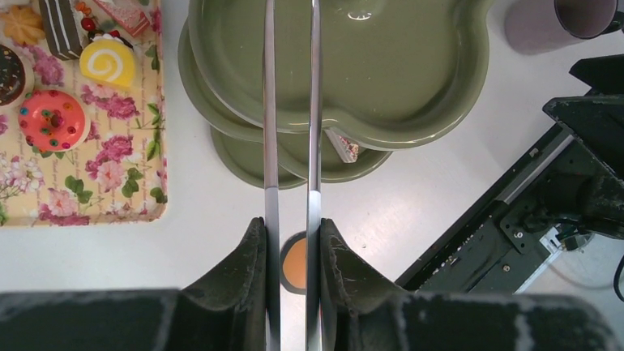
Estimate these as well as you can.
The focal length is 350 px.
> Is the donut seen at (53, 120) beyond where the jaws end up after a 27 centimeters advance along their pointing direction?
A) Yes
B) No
B) No
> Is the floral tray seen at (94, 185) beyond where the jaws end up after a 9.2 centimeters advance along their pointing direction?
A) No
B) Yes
B) Yes
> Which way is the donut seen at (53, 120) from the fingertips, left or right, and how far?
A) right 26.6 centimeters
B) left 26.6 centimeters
B) left 26.6 centimeters
